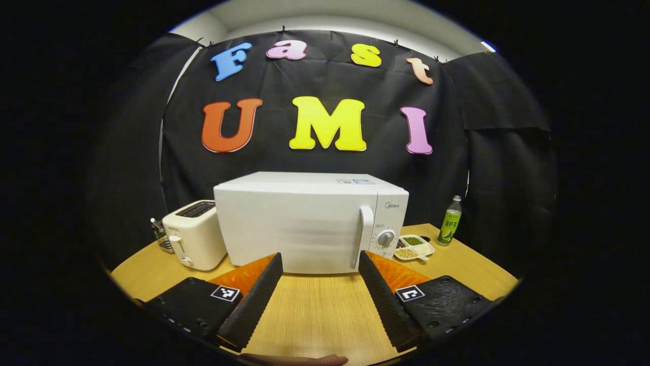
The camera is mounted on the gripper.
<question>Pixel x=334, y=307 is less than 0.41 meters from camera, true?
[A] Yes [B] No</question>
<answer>[A] Yes</answer>
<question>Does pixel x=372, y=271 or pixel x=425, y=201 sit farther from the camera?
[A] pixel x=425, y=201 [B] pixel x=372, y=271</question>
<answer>[A] pixel x=425, y=201</answer>
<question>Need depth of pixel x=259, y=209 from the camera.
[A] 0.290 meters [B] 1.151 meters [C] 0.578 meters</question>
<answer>[A] 0.290 meters</answer>
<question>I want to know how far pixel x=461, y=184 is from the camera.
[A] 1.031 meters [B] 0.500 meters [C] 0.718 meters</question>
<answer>[C] 0.718 meters</answer>
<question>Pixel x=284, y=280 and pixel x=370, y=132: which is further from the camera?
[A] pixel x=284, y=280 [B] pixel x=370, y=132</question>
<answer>[B] pixel x=370, y=132</answer>
